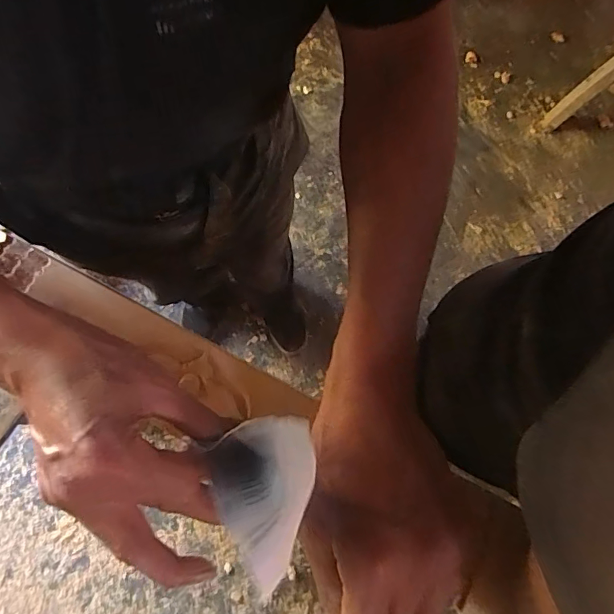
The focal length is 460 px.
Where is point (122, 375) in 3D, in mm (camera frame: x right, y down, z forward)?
(-107, 37, 266)

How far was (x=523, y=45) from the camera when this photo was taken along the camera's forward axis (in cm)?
187.0

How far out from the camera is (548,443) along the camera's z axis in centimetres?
22.1

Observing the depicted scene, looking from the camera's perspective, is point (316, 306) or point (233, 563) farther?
point (316, 306)

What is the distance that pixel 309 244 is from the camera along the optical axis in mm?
1511

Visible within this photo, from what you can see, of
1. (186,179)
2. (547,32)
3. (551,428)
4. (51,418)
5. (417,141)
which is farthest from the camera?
(547,32)

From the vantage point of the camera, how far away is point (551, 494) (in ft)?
0.699

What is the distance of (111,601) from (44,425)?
1.269m

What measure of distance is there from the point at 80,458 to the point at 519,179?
1727mm

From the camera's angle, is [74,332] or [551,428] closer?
[551,428]

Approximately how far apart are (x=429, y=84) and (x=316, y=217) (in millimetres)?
1238

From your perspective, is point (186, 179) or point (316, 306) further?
point (316, 306)

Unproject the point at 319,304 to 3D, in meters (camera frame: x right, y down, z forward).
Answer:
(0.036, -0.023, 1.457)

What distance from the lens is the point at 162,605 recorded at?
1.258 m

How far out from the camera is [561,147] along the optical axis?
1.718m

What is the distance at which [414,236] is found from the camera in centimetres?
31.4

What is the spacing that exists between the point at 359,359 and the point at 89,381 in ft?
0.510

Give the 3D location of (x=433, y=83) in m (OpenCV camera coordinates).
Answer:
(0.086, -0.154, 0.298)

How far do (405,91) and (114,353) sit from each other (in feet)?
0.835

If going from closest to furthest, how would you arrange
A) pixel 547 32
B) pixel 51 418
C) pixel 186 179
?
pixel 51 418 → pixel 186 179 → pixel 547 32

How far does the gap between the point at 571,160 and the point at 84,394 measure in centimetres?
191.2

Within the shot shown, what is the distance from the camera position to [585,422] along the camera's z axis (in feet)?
0.676

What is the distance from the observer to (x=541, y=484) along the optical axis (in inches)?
8.60
